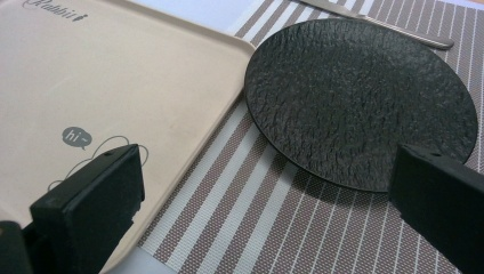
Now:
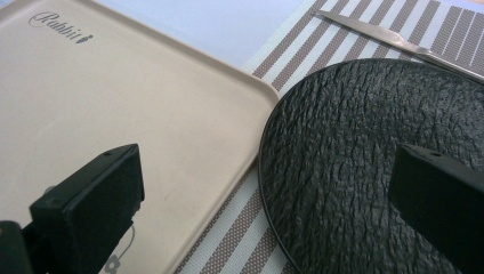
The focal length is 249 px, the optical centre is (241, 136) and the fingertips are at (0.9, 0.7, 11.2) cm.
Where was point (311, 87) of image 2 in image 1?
[279, 40]
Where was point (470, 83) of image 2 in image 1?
[393, 33]
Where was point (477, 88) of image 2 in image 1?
[397, 35]
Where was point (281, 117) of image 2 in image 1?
[258, 60]
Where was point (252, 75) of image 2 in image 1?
[234, 36]
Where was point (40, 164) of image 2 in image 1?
[55, 113]
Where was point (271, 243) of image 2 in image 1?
[260, 150]
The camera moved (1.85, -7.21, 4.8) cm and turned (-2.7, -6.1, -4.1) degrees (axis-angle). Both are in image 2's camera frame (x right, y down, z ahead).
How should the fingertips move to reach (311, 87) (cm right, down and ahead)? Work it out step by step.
Match in image 1: (279, 40)
Lens distortion: small
With the camera's turn undone = (279, 40) rotated by (2.7, 6.1, 4.1) degrees = (315, 28)
Shift in y = 28 - 87 = -59 px
Pixels from centre = 28 - 136 = -108 px
Depth = (focal length * move down - pixels from centre * move ahead) / shift = (249 * (-7.21) - (-108) * 4.8) / (-59) = (-1795.29 - (-518.4)) / (-59) = -1276.89 / (-59) = 21.6 cm
Right of the camera = (x - centre x) * depth / focal length = (311 - 241) * 21.6 / 249 = 6.1 cm
Down from the camera = (y - centre y) * depth / focal length = (87 - 136) * 21.6 / 249 = -4.3 cm
From the fingertips = (right, down, depth) - fingertips = (6.1, -4.3, 21.6) - (0.9, 0.7, 11.2) = (5.2, -5.0, 10.4) cm
Is that point where the fingertips would close? no
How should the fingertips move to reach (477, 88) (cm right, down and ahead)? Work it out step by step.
Match in image 1: (397, 35)
Lens distortion: small
With the camera's turn undone = (397, 35) rotated by (2.7, 6.1, 4.1) degrees = (449, 26)
Shift in y = 26 - 88 = -62 px
Pixels from centre = 26 - 136 = -110 px
Depth = (focal length * move down - pixels from centre * move ahead) / shift = (249 * (-7.21) - (-110) * 4.8) / (-62) = (-1795.29 - (-528)) / (-62) = -1267.29 / (-62) = 20.4 cm
Right of the camera ~ 19.5 cm
Down from the camera ~ -4.0 cm
From the fingertips = (right, down, depth) - fingertips = (19.5, -4.0, 20.4) - (0.9, 0.7, 11.2) = (18.6, -4.7, 9.2) cm
Is that point where the fingertips would close? no
